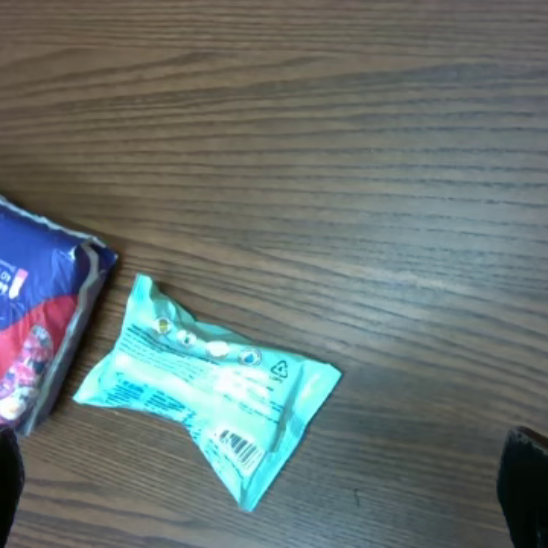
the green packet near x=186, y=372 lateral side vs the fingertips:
left
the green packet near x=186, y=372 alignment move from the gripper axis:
4 cm left and 9 cm down
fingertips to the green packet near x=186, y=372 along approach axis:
15 cm
